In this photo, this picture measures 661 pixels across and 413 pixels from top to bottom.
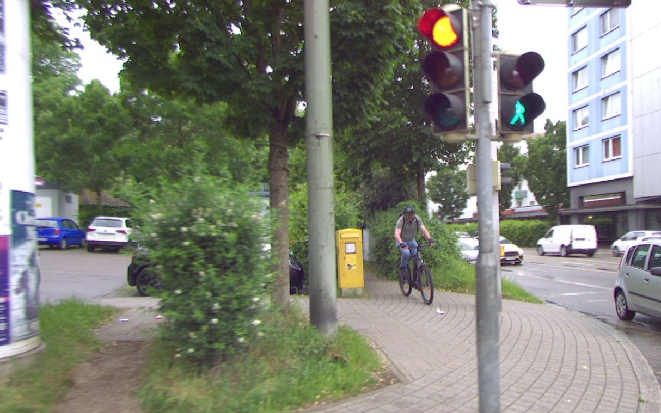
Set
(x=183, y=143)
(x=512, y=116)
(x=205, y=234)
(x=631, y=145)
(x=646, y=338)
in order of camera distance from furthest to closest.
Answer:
(x=631, y=145) → (x=183, y=143) → (x=646, y=338) → (x=205, y=234) → (x=512, y=116)

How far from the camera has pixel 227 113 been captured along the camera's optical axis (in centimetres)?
834

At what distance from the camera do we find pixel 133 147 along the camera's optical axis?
92.5 feet

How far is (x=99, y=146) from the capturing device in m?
29.0

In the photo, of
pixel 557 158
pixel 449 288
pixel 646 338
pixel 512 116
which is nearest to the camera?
pixel 512 116

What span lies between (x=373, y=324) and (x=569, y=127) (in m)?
37.7

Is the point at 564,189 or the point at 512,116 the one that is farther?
the point at 564,189

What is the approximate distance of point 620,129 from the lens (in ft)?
112

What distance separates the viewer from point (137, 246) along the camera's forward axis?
4.39m

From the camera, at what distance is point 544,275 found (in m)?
18.9

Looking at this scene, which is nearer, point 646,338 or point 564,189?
point 646,338

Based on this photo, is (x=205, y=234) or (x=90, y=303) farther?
(x=90, y=303)

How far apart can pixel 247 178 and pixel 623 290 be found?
28.5 feet

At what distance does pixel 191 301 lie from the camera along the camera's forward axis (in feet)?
14.5

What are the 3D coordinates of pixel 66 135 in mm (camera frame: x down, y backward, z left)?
(-3312, -27962, 12965)

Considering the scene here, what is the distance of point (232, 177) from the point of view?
4663mm

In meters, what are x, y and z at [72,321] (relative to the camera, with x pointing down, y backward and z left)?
(1.40, -6.96, 3.22)

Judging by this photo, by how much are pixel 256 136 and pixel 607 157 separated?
33404 millimetres

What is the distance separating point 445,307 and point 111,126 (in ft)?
78.2

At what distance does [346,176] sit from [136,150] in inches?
589

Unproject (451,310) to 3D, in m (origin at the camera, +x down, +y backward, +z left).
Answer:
(1.79, -9.41, -2.16)

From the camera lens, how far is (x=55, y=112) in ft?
96.2

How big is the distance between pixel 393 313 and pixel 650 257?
4766 millimetres
